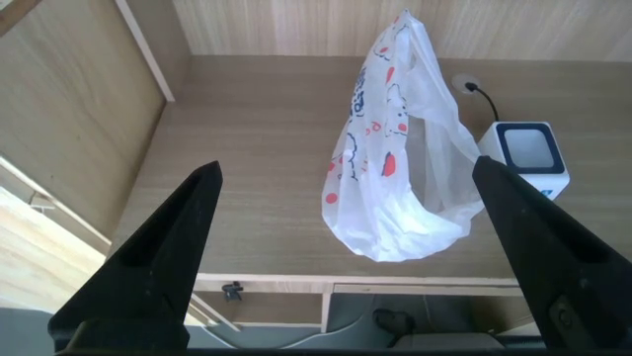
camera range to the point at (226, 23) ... 63.1 centimetres
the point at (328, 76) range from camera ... 66.0 centimetres
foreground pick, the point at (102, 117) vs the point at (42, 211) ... the point at (42, 211)
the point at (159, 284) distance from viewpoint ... 8.0 centimetres
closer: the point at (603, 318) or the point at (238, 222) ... the point at (603, 318)
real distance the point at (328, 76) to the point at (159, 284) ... 63.2 centimetres
